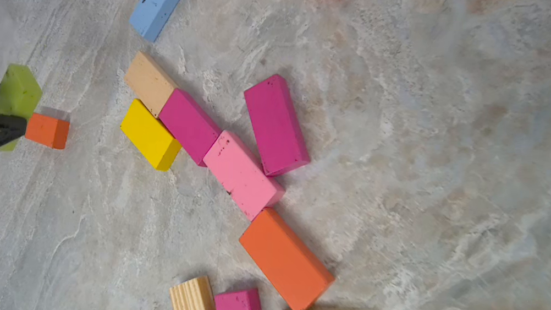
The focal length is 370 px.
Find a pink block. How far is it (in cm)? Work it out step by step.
Location: (272, 112)
Edges: (262, 81), (288, 171)
Apparent size = sqrt((288 - 262)**2 + (171 - 81)**2) = 94 px
Real size ~ 6.3 cm
Distance = focal length * real size / apparent size = 370 * 6.3 / 94 = 24.8 cm
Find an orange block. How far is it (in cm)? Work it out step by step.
Location: (298, 275)
Edges: (265, 276), (303, 243)
Apparent size = sqrt((303 - 265)**2 + (276 - 243)**2) = 50 px
Real size ~ 3.3 cm
Distance = focal length * real size / apparent size = 370 * 3.3 / 50 = 24.4 cm
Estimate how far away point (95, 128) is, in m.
0.38
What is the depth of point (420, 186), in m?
0.22
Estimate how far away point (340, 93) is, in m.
0.25
